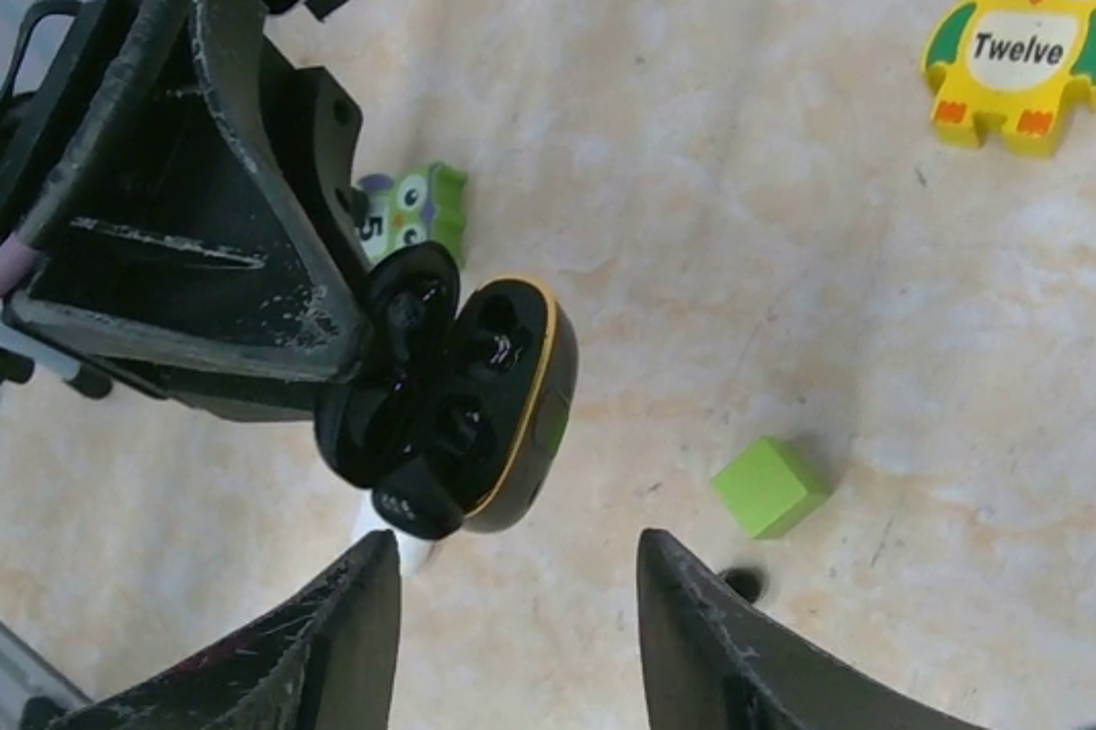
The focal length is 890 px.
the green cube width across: 2.9 centimeters
